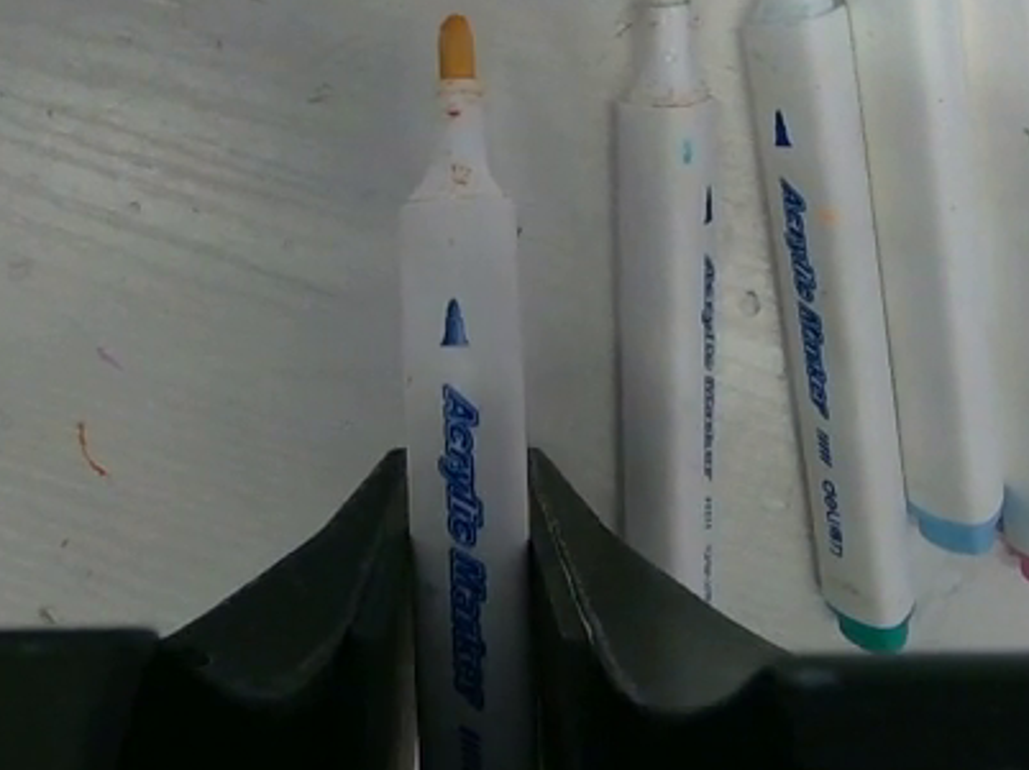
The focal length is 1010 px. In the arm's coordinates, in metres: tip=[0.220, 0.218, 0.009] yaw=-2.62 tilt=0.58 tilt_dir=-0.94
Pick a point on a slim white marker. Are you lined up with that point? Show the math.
Slim white marker: at (459, 221)
Spot straight below the gripper: (466, 433)
Gap right in the picture ≈ 0.002 m
Gap up in the picture ≈ 0.040 m
Picture right, in the arm's axes = (cos(yaw), sin(yaw)) = (cos(-2.62), sin(-2.62)) = (-0.867, -0.498)
Picture up, in the arm's axes = (-sin(yaw), cos(yaw)) = (0.498, -0.867)
Move = gap right · picture right + gap up · picture up = 0.002 · (-0.867, -0.498) + 0.040 · (0.498, -0.867) = (0.018, -0.036) m
Goal = tip + move = (0.220, 0.218) + (0.018, -0.036) = (0.238, 0.182) m
Length of the move = √(0.018² + (-0.036)²) = 0.040 m
Lined up (within 0.02 m)? 0.040 ≥ 0.02, so no
